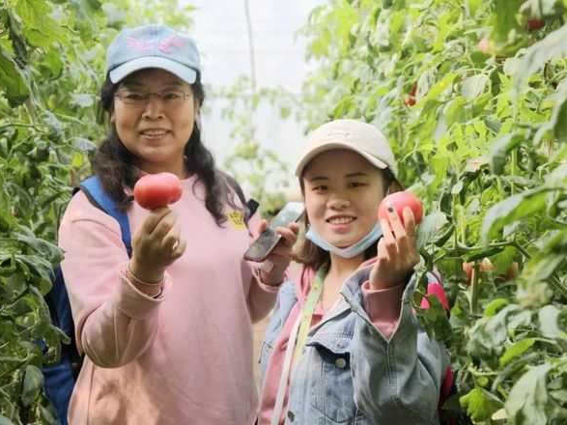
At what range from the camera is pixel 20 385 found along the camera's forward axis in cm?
175

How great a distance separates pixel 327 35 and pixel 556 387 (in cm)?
261

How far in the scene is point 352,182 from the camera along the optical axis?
1620 millimetres

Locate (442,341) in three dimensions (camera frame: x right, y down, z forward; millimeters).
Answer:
(250, 202, 1448)

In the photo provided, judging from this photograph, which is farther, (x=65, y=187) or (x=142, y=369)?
(x=65, y=187)

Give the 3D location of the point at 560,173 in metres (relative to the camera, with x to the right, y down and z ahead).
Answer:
(0.27, -0.04, 0.88)

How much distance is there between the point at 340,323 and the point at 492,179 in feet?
1.20

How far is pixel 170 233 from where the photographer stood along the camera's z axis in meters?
1.57

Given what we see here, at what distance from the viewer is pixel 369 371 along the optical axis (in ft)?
4.50

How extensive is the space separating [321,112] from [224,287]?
10.9ft

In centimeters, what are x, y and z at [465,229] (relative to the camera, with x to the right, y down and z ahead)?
(27, 3, 138)

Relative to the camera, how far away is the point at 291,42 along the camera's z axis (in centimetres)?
670

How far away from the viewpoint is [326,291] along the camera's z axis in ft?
5.50

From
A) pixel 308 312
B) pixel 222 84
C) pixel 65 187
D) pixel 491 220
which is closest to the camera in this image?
pixel 491 220

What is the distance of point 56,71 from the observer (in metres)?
2.31

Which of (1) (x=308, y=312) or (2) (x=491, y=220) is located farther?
(1) (x=308, y=312)

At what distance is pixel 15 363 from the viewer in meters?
1.73

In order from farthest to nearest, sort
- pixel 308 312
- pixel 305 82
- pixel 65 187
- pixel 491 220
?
pixel 305 82
pixel 65 187
pixel 308 312
pixel 491 220

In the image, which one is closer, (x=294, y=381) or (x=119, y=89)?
(x=294, y=381)

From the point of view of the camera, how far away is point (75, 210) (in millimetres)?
1827

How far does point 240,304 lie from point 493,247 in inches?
31.5

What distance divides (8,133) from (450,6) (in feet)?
3.33

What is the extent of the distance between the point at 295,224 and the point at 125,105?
44cm
